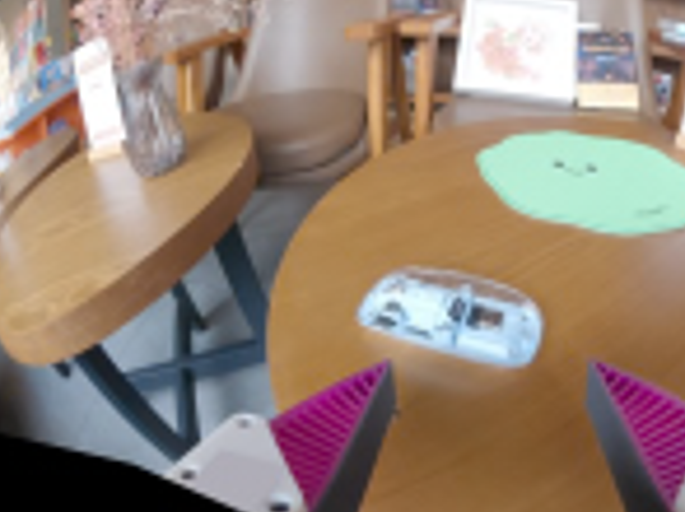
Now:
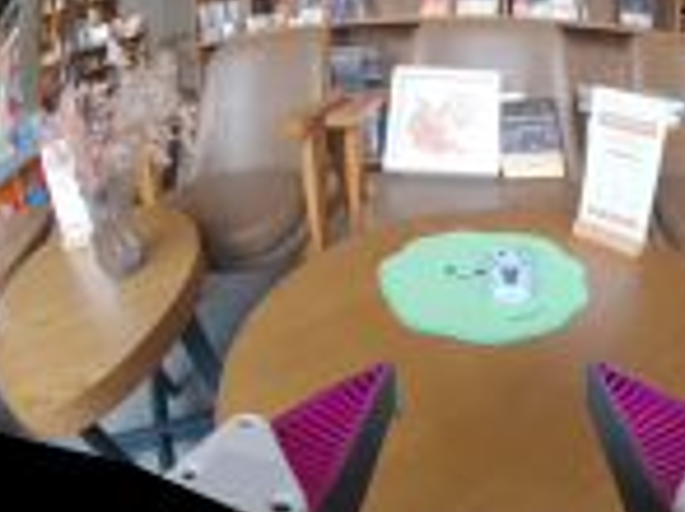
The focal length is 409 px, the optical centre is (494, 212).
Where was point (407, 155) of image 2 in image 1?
[478, 76]
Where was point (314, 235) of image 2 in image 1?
[375, 151]
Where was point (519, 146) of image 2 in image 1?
[594, 76]
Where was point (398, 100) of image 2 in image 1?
[470, 20]
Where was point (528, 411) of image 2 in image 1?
[676, 308]
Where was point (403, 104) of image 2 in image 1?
[475, 25]
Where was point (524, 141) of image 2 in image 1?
[599, 71]
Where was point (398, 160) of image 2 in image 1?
[468, 80]
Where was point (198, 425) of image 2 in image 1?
[224, 361]
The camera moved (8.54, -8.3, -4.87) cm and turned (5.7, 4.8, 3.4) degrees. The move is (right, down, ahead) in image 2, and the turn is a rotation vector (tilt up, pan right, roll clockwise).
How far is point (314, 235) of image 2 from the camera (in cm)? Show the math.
In image 1: (375, 151)
Lens distortion: too large to triangulate
Estimated depth ≈ 91.8 cm
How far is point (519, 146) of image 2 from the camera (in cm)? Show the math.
In image 1: (594, 76)
Lens distortion: too large to triangulate
Estimated depth ≈ 104.6 cm
